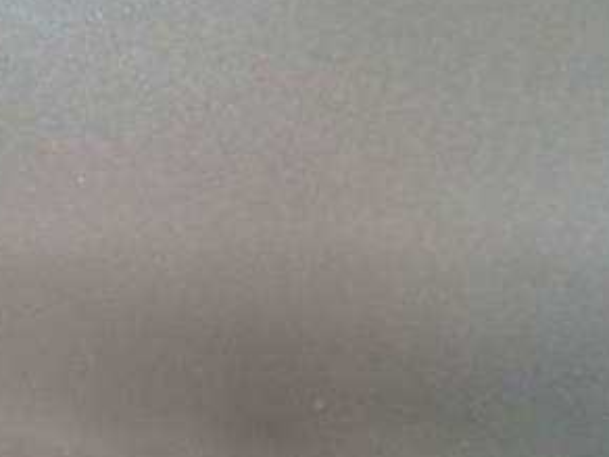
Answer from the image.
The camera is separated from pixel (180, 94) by 0.141 m.
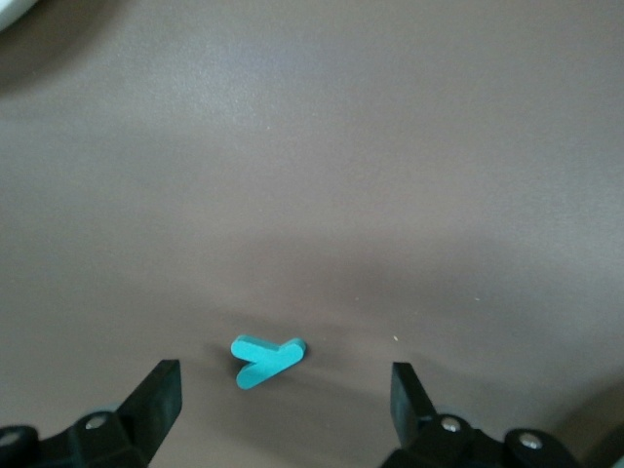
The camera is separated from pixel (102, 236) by 0.177 m.
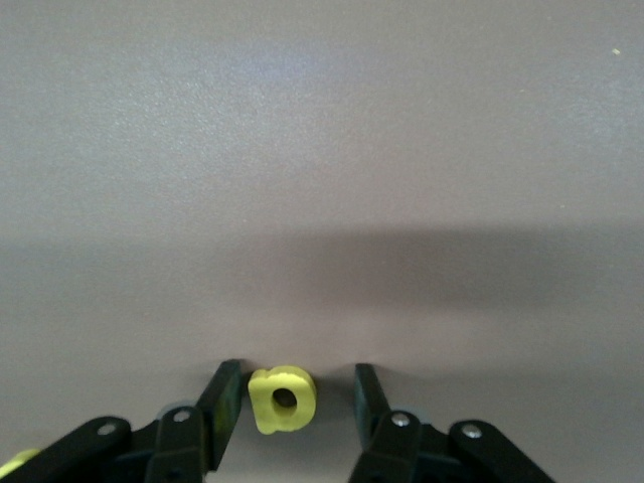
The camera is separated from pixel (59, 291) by 0.159 m.
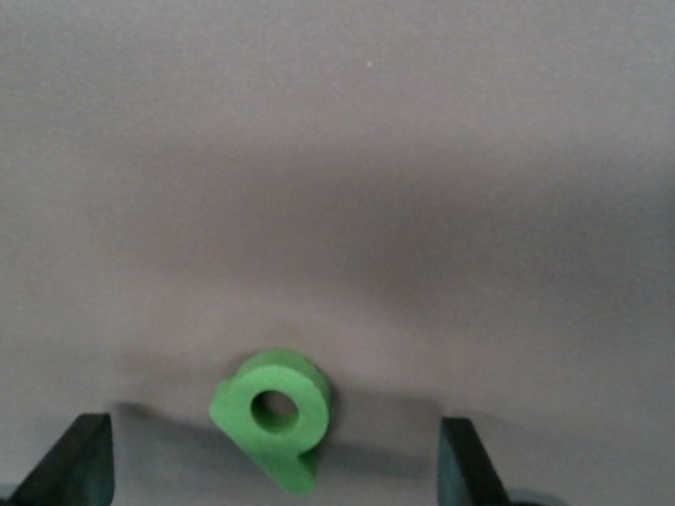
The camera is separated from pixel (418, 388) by 0.155 m.
